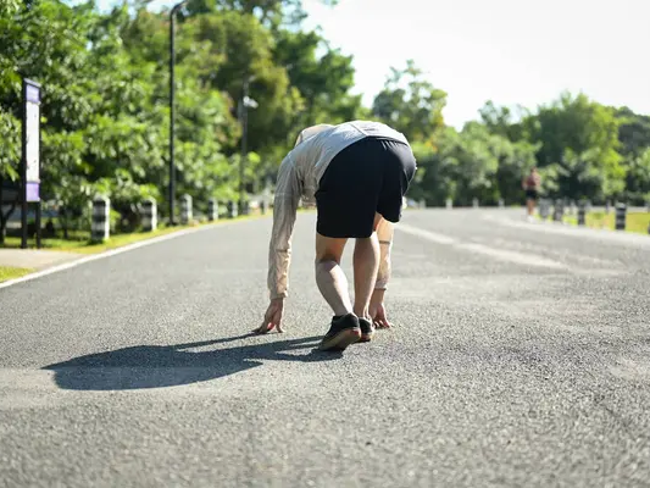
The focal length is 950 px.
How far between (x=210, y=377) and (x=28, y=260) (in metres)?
8.72

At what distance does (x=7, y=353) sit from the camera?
5976mm

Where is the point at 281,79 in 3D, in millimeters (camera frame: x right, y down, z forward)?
(-2695, -10070, 58392)

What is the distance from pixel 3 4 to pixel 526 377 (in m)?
9.86

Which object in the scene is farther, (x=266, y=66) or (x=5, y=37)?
(x=266, y=66)

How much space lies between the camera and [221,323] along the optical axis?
736 centimetres

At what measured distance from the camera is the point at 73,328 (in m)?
7.12

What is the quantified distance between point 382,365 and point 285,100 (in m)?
54.4

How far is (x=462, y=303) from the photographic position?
8751 mm

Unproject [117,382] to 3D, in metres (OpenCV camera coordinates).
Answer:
(-1.09, 0.73, 5.02)

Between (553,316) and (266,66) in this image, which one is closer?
(553,316)

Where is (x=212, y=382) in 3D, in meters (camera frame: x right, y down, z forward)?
(-0.59, 0.73, 5.02)

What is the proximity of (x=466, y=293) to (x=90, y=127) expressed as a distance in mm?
11895

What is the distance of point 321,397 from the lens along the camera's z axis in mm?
4641

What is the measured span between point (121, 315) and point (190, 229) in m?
18.4

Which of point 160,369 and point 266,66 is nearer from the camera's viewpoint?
point 160,369

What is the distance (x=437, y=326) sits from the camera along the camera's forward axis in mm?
7191

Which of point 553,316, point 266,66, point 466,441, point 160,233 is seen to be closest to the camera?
point 466,441

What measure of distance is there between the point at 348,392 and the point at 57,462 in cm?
166

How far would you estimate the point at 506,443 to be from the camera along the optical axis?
379 cm

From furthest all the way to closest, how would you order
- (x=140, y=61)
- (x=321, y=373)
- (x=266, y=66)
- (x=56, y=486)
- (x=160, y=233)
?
(x=266, y=66)
(x=140, y=61)
(x=160, y=233)
(x=321, y=373)
(x=56, y=486)

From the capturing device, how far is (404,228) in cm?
2917

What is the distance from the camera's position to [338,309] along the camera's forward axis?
231 inches
